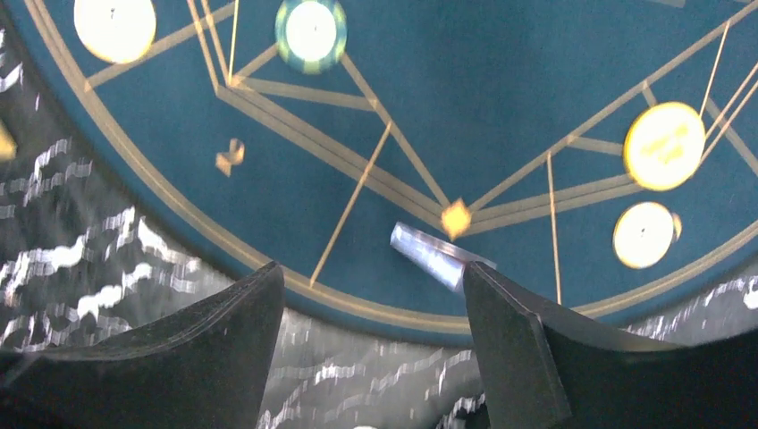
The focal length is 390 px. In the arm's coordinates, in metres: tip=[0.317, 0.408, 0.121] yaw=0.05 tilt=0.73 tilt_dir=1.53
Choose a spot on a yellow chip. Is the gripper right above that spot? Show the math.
Yellow chip: pixel (645, 225)
Where the gripper would land: (362, 228)
Error right in the picture ≈ 0.188 m
Error up in the picture ≈ -0.001 m
Picture right, in the arm's axes = (cos(yaw), sin(yaw)) = (cos(0.05), sin(0.05)) = (0.999, 0.050)
Picture up, in the arm's axes = (-sin(yaw), cos(yaw)) = (-0.050, 0.999)
Move = error right × picture right + error up × picture up = 0.188 × (0.999, 0.050) + (-0.001) × (-0.050, 0.999) = (0.188, 0.008) m
Goal = tip + move = (0.317, 0.408) + (0.188, 0.008) = (0.505, 0.416) m
Distance to move = √(0.188² + 0.008²) = 0.188 m
Lined up (within 0.02 m)? 0.188 ≥ 0.02, so no
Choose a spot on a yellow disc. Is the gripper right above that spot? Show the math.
Yellow disc: pixel (664, 145)
Where the gripper would land: (362, 228)
Error right in the picture ≈ 0.192 m
Error up in the picture ≈ 0.050 m
Picture right, in the arm's axes = (cos(yaw), sin(yaw)) = (cos(0.05), sin(0.05)) = (0.999, 0.050)
Picture up, in the arm's axes = (-sin(yaw), cos(yaw)) = (-0.050, 0.999)
Move = error right × picture right + error up × picture up = 0.192 × (0.999, 0.050) + 0.050 × (-0.050, 0.999) = (0.189, 0.060) m
Goal = tip + move = (0.317, 0.408) + (0.189, 0.060) = (0.506, 0.468) m
Distance to move = √(0.189² + 0.060²) = 0.198 m
Lined up (within 0.02 m)? 0.198 ≥ 0.02, so no
